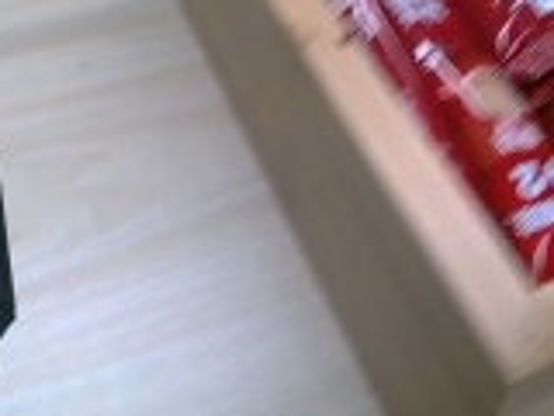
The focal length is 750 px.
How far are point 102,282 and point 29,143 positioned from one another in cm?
6.1

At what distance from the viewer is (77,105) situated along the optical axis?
0.837 feet

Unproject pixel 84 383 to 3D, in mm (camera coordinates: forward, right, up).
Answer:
(196, -48, -44)

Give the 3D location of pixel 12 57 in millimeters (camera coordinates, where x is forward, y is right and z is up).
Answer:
(271, -95, 55)

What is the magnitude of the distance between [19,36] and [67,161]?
68mm

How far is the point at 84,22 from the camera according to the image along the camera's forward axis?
28.3 cm

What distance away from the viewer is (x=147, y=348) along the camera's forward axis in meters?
0.201

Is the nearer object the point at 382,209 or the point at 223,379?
the point at 382,209

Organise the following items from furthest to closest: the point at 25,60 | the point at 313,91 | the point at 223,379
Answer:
the point at 25,60 > the point at 223,379 > the point at 313,91

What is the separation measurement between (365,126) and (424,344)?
0.043 meters

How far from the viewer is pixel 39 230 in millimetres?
225

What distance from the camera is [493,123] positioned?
0.529 ft

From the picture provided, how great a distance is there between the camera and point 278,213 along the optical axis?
22.5cm

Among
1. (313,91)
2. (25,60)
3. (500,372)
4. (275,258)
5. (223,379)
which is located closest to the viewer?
(500,372)

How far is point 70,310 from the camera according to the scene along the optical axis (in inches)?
8.19

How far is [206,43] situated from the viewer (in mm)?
260

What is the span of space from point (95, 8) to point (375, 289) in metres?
0.180

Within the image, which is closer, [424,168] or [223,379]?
[424,168]

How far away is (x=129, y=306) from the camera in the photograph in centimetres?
20.8

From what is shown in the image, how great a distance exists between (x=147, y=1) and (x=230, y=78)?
71 millimetres

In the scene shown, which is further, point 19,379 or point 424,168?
point 19,379

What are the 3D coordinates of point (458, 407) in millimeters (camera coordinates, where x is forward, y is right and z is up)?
(139, 33, -36)

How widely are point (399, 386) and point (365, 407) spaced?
0.069ft
